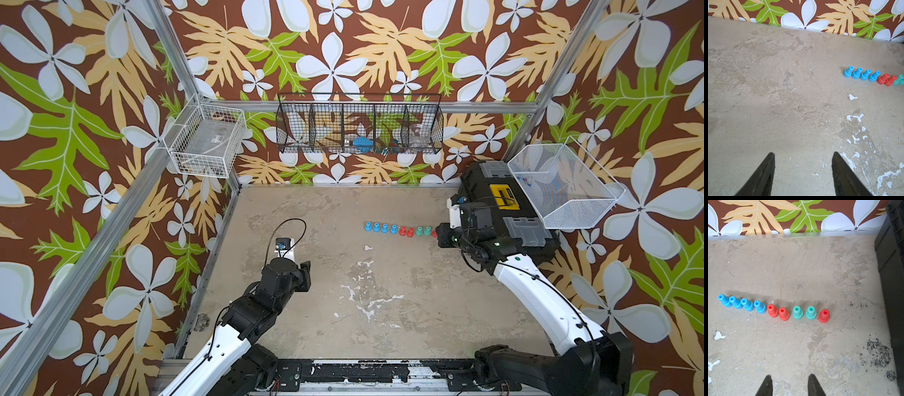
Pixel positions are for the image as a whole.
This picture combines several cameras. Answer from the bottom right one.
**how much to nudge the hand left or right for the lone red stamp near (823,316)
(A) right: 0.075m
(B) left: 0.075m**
A

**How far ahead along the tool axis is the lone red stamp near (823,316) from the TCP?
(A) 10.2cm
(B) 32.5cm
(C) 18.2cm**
C

